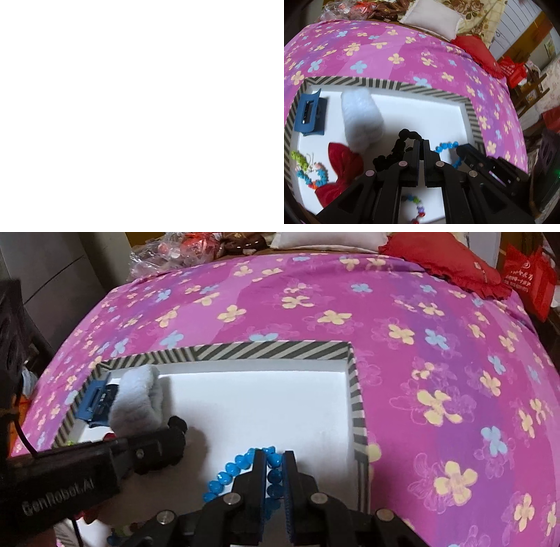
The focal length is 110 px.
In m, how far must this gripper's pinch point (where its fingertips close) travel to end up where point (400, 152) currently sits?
0.029

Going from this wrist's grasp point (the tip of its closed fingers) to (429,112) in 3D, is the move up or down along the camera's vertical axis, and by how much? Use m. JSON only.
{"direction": "up", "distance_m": 0.041}

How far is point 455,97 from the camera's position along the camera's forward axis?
7.89 inches

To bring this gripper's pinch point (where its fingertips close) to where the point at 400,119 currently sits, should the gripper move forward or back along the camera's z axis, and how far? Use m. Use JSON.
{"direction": "forward", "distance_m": 0.034}

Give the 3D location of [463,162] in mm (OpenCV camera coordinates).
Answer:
(74, 85, 170)

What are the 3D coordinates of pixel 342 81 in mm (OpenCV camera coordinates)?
(-123, -53, 122)

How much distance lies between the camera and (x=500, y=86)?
1.658ft

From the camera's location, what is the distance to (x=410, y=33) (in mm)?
333

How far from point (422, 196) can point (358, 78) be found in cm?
19.6

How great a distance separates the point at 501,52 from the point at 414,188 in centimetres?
139.5

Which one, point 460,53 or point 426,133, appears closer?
point 426,133

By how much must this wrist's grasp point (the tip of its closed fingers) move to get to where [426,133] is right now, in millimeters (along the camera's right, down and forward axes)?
(8, -5, 42)

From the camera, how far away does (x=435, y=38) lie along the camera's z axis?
40.4cm

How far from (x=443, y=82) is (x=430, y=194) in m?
0.247

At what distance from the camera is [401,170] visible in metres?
0.070

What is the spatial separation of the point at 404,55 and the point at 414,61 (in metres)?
0.034

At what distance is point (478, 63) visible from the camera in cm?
48.3

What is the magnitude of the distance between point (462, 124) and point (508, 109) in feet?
1.316

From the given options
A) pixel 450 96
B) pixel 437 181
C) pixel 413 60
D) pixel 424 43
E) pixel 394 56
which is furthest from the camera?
pixel 424 43

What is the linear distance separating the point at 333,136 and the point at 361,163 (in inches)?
2.35

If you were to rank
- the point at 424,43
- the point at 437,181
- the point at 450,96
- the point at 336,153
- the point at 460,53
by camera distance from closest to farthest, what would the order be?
1. the point at 437,181
2. the point at 336,153
3. the point at 450,96
4. the point at 424,43
5. the point at 460,53

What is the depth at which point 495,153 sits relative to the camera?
22.5 cm

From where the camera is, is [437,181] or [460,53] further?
[460,53]

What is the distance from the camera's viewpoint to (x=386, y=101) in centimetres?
16.8

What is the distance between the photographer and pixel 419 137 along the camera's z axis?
0.424ft

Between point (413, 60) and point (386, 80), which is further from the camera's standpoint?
point (413, 60)

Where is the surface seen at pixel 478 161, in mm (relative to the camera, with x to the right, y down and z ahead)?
(74, 60, 115)
